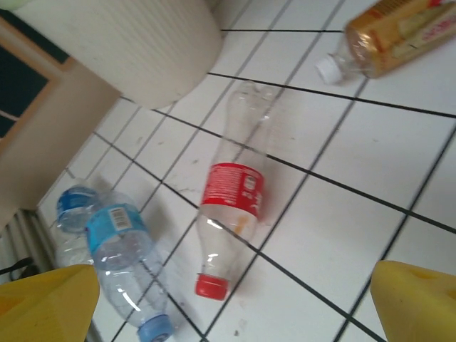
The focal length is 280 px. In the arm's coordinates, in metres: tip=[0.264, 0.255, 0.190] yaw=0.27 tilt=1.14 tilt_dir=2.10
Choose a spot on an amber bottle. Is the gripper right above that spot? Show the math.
Amber bottle: pixel (406, 35)
Going straight down, the gripper lands at: (347, 329)
Error right in the image ~ 0.122 m
Error up in the image ~ 0.230 m
Image right, in the arm's axes = (cos(yaw), sin(yaw)) = (cos(0.27), sin(0.27)) = (0.964, 0.267)
Image up, in the arm's axes = (-sin(yaw), cos(yaw)) = (-0.267, 0.964)
Move = error right * image right + error up * image up = 0.122 * (0.964, 0.267) + 0.230 * (-0.267, 0.964) = (0.056, 0.254) m
New position = tip + move = (0.264, 0.255) + (0.056, 0.254) = (0.320, 0.509) m
Distance to move = sqrt(0.056**2 + 0.254**2) = 0.260 m
Lined up (within 0.02 m)? 0.260 >= 0.02, so no
